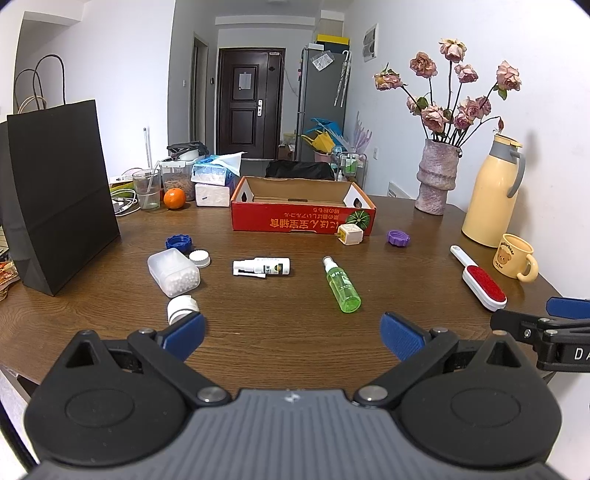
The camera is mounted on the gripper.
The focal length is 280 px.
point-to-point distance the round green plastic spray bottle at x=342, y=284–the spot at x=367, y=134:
216.0 centimeters
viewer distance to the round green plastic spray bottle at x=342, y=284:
40.8 centimeters
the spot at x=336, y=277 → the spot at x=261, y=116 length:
465.8 centimeters
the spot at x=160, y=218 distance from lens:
65.1 centimeters
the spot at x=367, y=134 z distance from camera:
221.5 centimeters
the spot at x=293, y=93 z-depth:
425.4 centimeters
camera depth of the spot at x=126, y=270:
44.0 centimeters
